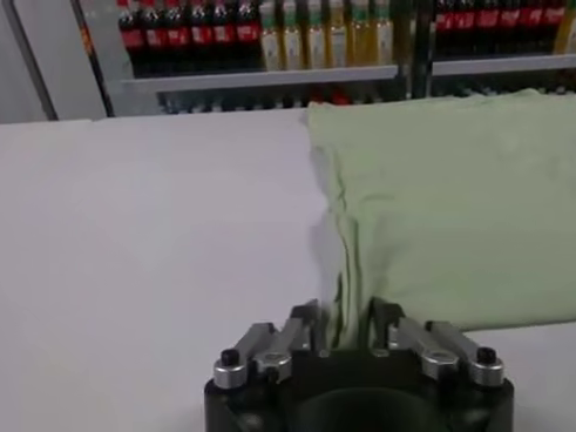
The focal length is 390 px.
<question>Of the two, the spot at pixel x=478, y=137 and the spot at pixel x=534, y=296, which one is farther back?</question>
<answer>the spot at pixel x=478, y=137</answer>
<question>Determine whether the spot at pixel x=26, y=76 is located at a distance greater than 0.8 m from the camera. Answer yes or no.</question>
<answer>yes</answer>
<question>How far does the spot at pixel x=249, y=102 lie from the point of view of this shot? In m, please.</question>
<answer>1.528 m</answer>
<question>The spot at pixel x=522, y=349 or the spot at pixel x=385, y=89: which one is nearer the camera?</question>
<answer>the spot at pixel x=522, y=349</answer>
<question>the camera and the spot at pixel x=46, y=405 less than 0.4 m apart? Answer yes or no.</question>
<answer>yes</answer>
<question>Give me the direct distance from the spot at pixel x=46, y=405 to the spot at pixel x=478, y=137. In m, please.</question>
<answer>0.484 m</answer>
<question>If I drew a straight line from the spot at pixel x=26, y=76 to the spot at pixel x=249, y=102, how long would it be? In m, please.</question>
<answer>1.190 m</answer>
